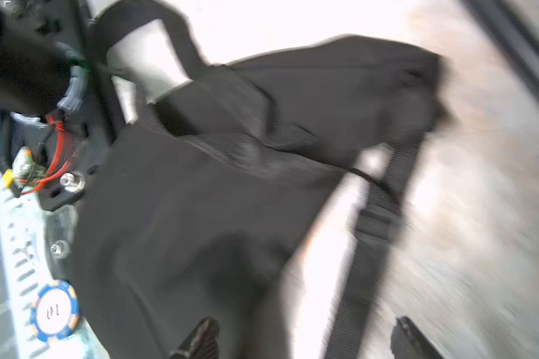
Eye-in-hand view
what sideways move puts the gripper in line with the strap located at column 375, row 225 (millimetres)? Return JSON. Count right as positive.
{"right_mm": 48}
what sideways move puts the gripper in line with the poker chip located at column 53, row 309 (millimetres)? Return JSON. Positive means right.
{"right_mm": -176}
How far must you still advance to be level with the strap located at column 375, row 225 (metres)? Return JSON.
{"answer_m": 0.089}
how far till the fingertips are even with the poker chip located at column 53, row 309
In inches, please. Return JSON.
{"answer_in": 3.0}
